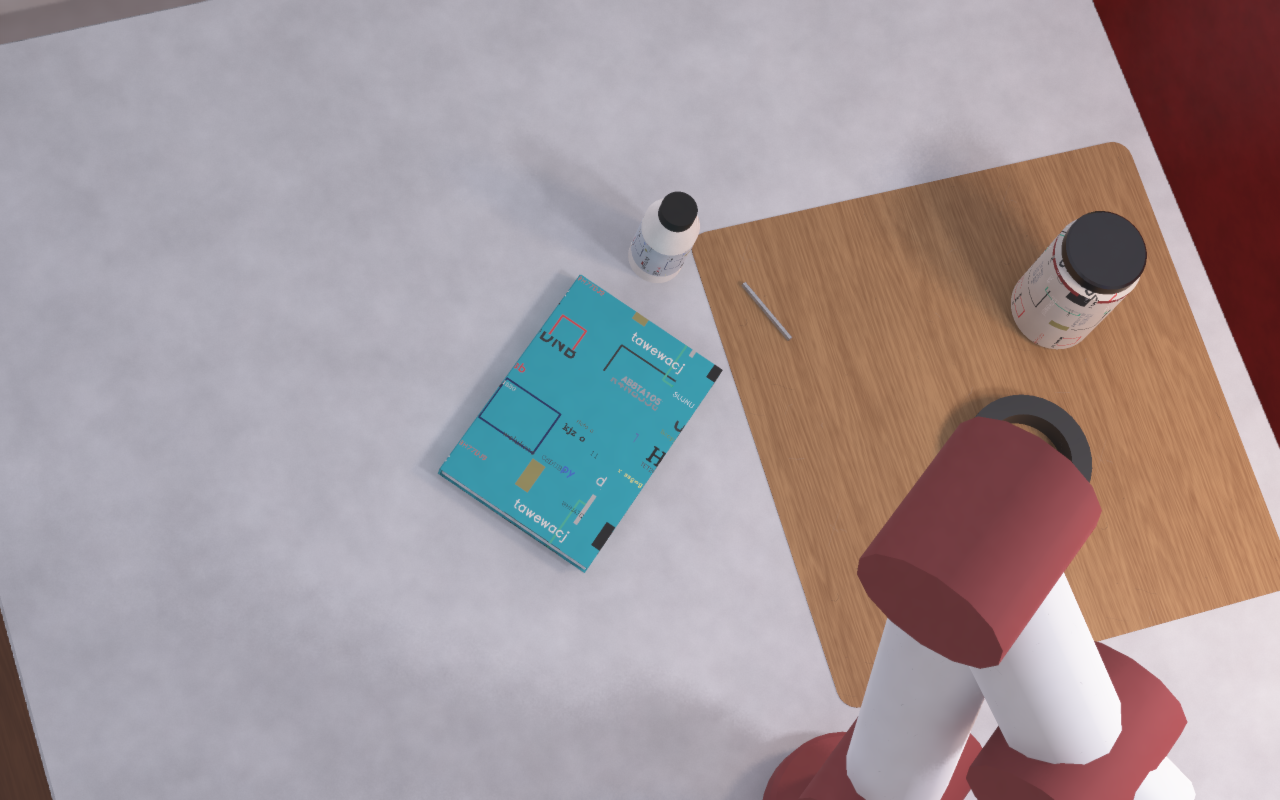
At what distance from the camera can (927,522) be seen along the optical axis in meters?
1.41

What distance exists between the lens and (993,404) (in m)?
2.11

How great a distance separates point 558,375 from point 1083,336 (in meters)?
0.45

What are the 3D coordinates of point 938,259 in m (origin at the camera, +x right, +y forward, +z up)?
(0.255, 2.174, 0.120)

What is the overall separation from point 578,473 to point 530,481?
40 millimetres

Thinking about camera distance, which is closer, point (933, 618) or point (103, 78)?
point (933, 618)

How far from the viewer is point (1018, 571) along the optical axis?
4.602 feet

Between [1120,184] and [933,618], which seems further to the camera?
[1120,184]

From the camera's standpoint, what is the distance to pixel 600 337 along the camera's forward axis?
208.0 cm

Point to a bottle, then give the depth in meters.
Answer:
(664, 238), 2.046 meters

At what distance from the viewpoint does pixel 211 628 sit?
6.424 ft

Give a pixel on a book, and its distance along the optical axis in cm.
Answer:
[580,423], 205.2 cm

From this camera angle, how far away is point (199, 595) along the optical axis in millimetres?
1965

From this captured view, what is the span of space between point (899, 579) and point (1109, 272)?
69.3cm

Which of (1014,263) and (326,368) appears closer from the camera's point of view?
(326,368)

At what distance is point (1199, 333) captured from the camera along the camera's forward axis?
7.206 feet

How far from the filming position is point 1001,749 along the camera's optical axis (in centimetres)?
157.1

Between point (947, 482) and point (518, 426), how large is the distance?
674mm

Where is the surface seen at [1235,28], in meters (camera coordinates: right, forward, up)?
(0.604, 2.581, 0.377)
